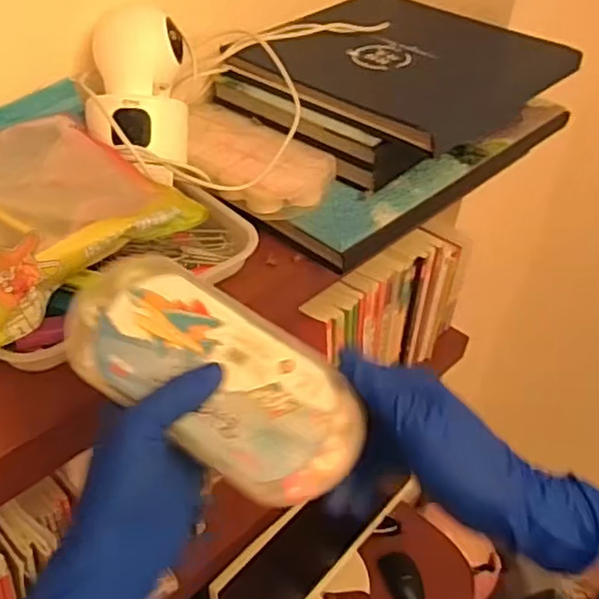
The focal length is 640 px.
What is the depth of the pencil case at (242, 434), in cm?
36.0
